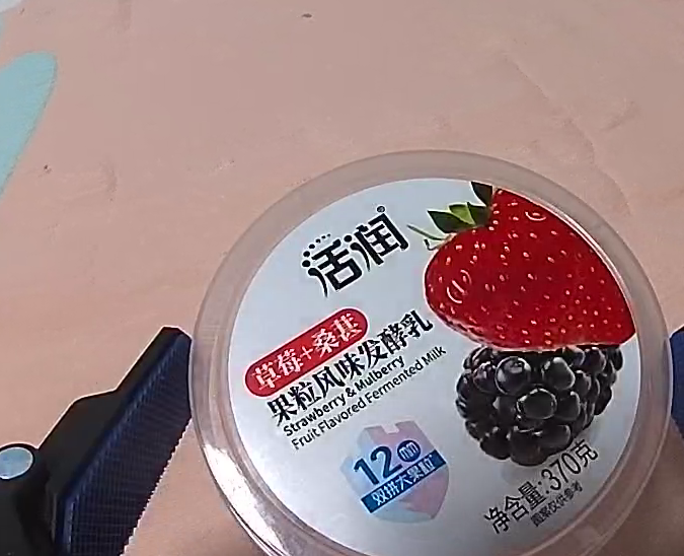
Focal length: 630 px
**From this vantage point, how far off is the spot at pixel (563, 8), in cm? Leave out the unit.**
23.8

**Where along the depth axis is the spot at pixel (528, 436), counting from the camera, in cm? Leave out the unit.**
10.1

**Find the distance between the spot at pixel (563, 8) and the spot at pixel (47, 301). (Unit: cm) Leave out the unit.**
23.7

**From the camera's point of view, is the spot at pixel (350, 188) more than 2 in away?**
Yes

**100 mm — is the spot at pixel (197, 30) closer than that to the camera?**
No

